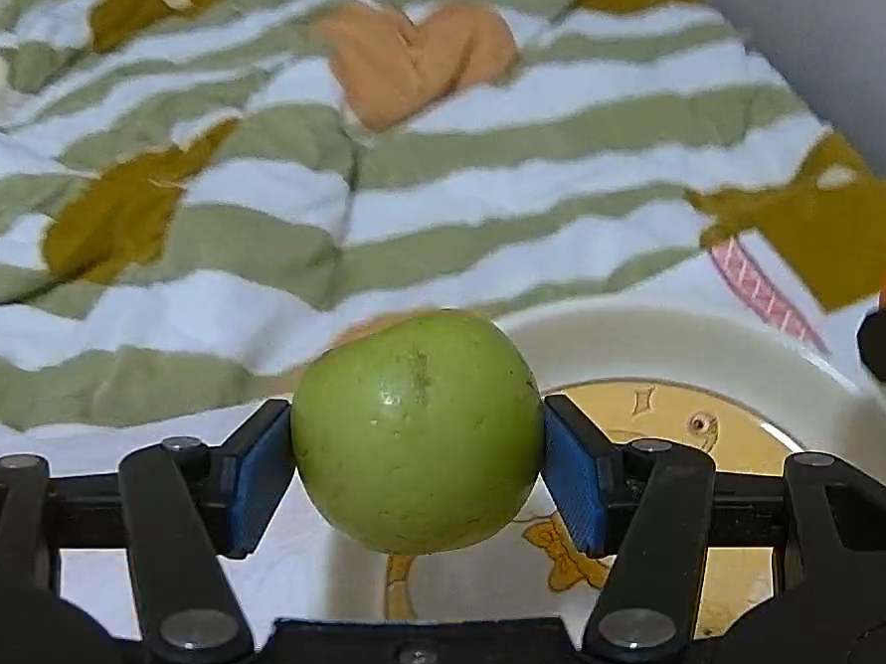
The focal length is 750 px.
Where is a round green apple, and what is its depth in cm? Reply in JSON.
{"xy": [415, 425], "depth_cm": 12.6}
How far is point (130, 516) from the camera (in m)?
0.084
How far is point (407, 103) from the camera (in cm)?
73.2
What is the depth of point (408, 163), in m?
0.694
